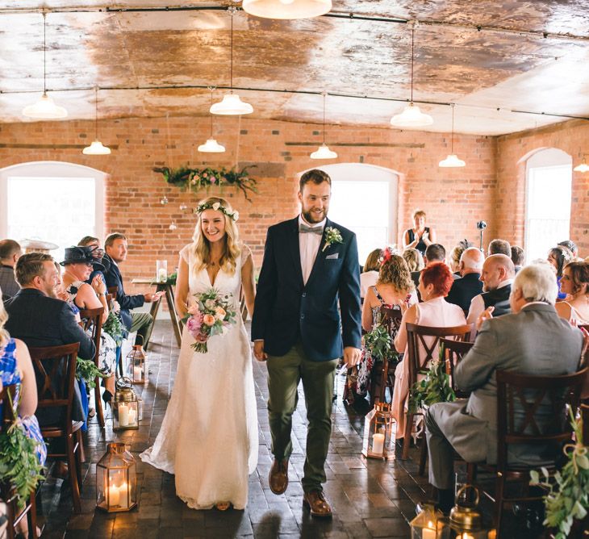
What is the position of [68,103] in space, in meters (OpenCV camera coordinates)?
(-3.19, -2.34, 10.15)

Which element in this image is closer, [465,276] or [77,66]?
[465,276]

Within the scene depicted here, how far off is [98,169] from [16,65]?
4.22m

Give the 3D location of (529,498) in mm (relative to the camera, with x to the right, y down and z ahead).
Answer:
(1105, 1075, 3373)

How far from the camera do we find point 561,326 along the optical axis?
323 cm

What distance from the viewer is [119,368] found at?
6781 mm

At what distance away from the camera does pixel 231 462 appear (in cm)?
387

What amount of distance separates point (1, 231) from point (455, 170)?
7773 millimetres

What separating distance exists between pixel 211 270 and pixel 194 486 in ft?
3.94

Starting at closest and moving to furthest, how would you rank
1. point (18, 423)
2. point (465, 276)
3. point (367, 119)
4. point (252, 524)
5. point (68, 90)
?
point (18, 423), point (252, 524), point (465, 276), point (68, 90), point (367, 119)

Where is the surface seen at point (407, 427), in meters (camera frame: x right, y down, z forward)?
(0.75, 1.05, 4.77)

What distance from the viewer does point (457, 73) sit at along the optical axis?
302 inches

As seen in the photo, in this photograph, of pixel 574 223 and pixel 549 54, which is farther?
pixel 574 223

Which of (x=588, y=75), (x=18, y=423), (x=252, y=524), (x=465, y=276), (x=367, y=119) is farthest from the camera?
(x=367, y=119)

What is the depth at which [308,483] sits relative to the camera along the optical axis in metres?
3.85

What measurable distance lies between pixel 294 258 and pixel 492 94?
19.6 feet

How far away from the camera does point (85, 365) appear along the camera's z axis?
445 cm

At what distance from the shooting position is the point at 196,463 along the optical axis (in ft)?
12.9

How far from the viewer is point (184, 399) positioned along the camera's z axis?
405cm

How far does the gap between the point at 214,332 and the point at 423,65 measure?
15.1 feet

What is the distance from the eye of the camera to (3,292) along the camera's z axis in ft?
18.5

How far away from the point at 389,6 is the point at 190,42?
217 cm

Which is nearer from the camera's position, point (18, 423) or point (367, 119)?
point (18, 423)
